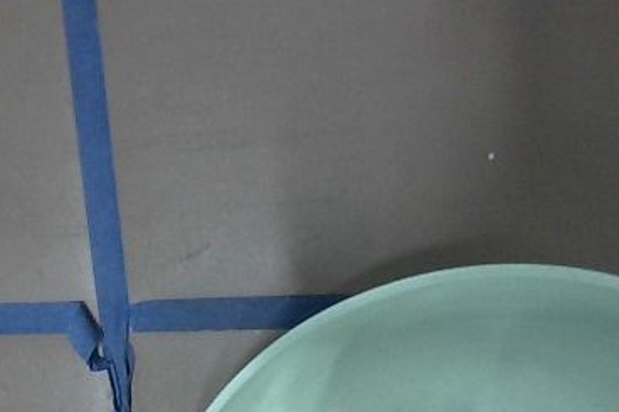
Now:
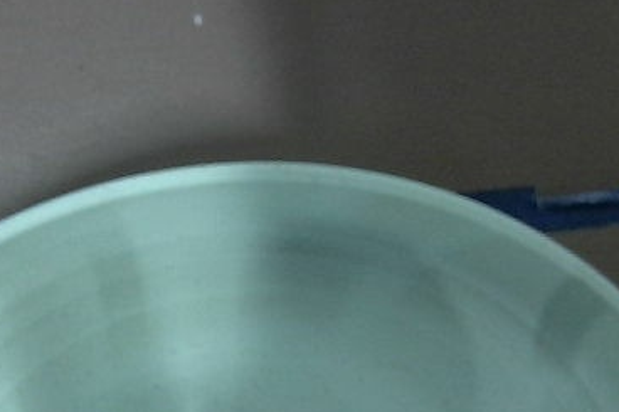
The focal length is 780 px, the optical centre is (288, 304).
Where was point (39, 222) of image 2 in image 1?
[386, 295]
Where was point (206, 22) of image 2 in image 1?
[496, 158]
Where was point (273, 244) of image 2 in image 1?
[529, 316]
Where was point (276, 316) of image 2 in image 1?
[524, 365]
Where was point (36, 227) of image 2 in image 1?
[384, 297]
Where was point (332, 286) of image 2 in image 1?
[567, 347]
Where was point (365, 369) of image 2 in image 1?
[586, 408]
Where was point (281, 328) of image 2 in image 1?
[527, 373]
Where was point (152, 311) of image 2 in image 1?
[437, 354]
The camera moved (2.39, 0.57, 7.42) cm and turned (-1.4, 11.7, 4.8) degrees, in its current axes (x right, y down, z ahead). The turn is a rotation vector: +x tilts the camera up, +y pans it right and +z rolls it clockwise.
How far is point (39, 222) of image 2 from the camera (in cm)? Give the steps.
Same point in image 1: (386, 295)
Lens distortion: small
Corrected for the turn = (386, 295) rotated by (1.4, -11.7, -4.8) degrees = (224, 275)
Disparity in x = 224 - 39 = 185 px
Pixels from centre = 224 - 288 = -64 px
Depth = (focal length * move right - pixels from centre * move ahead) / disparity = (780 * 2.39 - (-64) * 7.42) / 185 = (1864.2 - (-474.88)) / 185 = 2339.08 / 185 = 12.6 cm
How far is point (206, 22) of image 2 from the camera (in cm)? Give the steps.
Same point in image 1: (496, 158)
Lens distortion: small
Corrected for the turn = (496, 158) rotated by (1.4, -11.7, -4.8) degrees = (320, 133)
Disparity in x = 320 - 206 = 114 px
Pixels from centre = 320 - 288 = 32 px
Depth = (focal length * move right - pixels from centre * move ahead) / disparity = (780 * 2.39 - 32 * 7.42) / 114 = (1864.2 - 237.44) / 114 = 1626.76 / 114 = 14.3 cm
